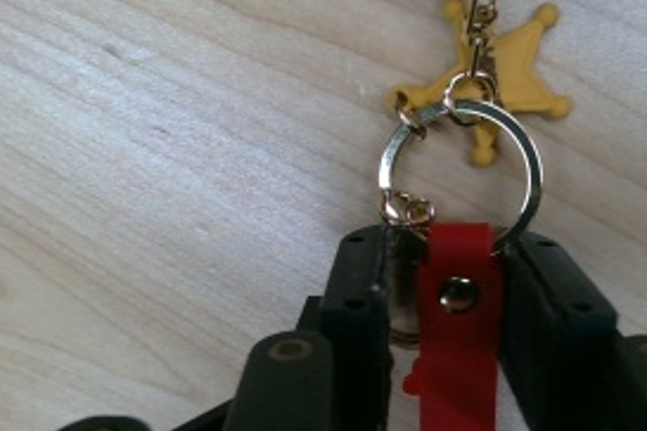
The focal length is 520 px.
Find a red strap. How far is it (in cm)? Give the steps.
Position in the image: (460, 335)
Edges: (413, 379), (496, 382)
Size in the image = √((496 − 413)² + (382 − 379)²) = 83 px
Physical size ≈ 1.5 cm
Depth = focal length × physical size / size in the image = 520 × 1.5 / 83 = 9.4 cm
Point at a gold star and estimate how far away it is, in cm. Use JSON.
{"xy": [527, 95], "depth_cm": 9.5}
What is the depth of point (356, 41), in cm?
9.5
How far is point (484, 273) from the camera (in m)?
0.088
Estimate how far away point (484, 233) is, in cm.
8.8
